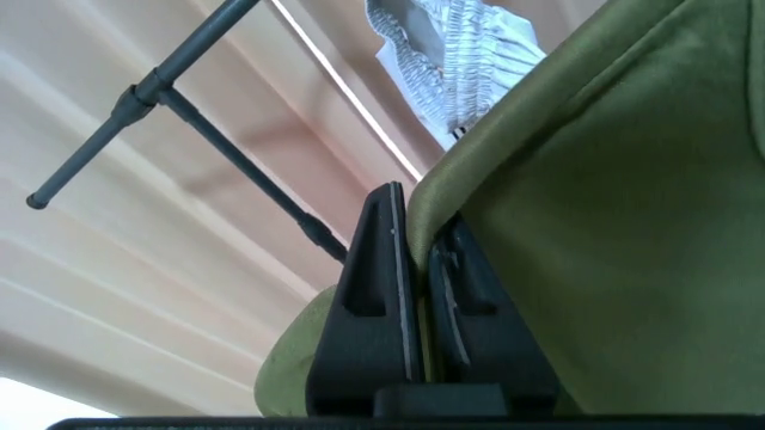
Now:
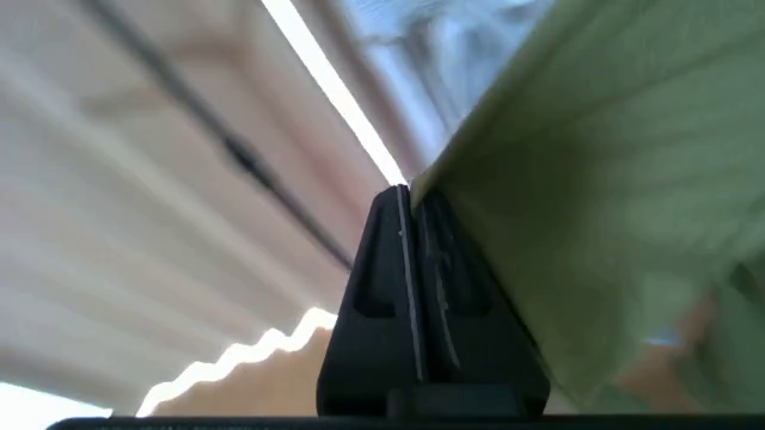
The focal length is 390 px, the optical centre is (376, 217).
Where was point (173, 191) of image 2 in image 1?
[256, 251]
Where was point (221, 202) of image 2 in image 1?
[296, 258]
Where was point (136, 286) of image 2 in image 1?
[225, 332]
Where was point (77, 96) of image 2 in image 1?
[181, 178]
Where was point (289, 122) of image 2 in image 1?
[354, 186]
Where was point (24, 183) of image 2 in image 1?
[141, 249]
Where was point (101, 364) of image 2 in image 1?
[196, 402]
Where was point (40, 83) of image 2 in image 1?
[155, 171]
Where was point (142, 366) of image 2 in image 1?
[230, 404]
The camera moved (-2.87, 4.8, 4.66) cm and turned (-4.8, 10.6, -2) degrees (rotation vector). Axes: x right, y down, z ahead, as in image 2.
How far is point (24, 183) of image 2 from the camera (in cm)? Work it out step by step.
Same point in image 1: (141, 249)
Lens distortion: small
With the camera's turn undone = (141, 249) rotated by (4.8, -10.6, 2) degrees = (29, 208)
Shift in y = 208 - 183 = 25 px
Pixels from centre = 208 - 217 = -9 px
Depth = (focal length * move down - pixels from centre * move ahead) / shift = (390 * 4.8 - (-9) * 4.66) / 25 = (1872 - (-41.94)) / 25 = 1913.94 / 25 = 76.6 cm
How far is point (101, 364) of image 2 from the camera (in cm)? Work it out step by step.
Same point in image 1: (196, 402)
Lens distortion: small
With the camera's turn undone = (196, 402) rotated by (4.8, -10.6, 2) degrees = (102, 373)
Shift in y = 373 - 364 = 9 px, too small to triangulate
Depth by eye ~ 124.3 cm
